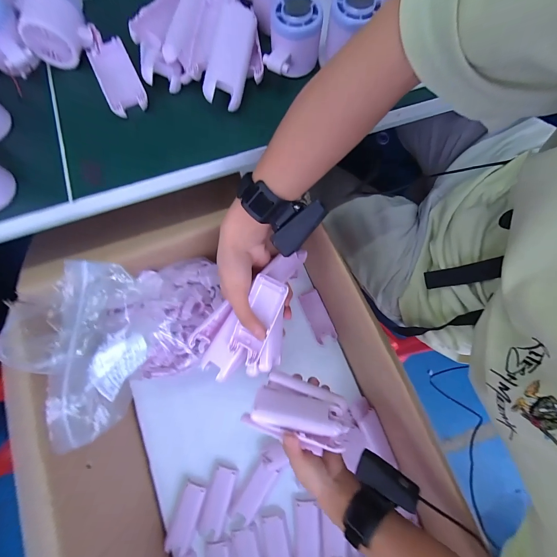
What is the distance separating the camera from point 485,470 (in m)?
0.739

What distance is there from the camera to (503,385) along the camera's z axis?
0.778 feet

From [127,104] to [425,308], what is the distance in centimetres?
48.7

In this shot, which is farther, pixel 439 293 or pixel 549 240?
pixel 439 293

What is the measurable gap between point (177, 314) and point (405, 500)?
0.367 m

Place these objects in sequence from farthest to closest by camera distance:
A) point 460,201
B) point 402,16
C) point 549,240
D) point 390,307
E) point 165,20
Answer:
point 390,307 → point 460,201 → point 165,20 → point 549,240 → point 402,16

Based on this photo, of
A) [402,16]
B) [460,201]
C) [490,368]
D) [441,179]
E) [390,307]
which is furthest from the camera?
[390,307]

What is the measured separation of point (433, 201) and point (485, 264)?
0.141 m

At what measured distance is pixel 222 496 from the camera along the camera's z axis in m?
0.469

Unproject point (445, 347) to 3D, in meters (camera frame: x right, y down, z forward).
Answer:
(0.270, 0.113, 0.458)

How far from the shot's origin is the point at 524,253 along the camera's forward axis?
0.235 m

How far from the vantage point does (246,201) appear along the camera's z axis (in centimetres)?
29.6

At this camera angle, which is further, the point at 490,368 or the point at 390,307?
the point at 390,307

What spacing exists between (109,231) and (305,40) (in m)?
0.338

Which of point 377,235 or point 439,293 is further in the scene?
point 377,235

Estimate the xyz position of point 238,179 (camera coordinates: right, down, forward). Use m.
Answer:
(-0.055, -0.135, 0.386)

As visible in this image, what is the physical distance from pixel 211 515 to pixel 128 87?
2.046 ft

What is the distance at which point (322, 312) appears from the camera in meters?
0.555

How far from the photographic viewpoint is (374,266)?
478 mm

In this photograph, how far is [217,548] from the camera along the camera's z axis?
1.487ft

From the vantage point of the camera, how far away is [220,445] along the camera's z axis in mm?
499

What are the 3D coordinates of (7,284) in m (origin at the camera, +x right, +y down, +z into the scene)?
(-0.741, 0.016, 0.771)

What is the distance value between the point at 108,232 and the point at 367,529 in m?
0.492
